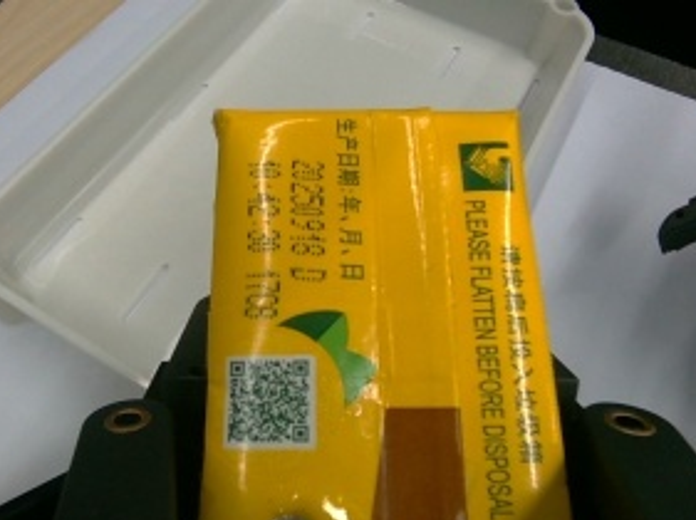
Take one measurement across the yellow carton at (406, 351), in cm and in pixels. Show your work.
Physical size ≈ 4.7 cm
Opposite edges: (209, 351), (548, 351)
Size in the image = 548 − 209 = 339 px
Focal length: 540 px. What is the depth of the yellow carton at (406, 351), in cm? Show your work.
Distance = focal length × physical size ÷ size in the image = 540 × 4.7 ÷ 339 = 7.5 cm
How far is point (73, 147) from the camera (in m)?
0.270
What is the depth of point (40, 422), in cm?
23.7
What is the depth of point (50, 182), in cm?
26.8
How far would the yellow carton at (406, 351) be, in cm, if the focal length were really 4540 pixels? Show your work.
Distance = focal length × physical size ÷ size in the image = 4540 × 4.7 ÷ 339 = 62.9 cm
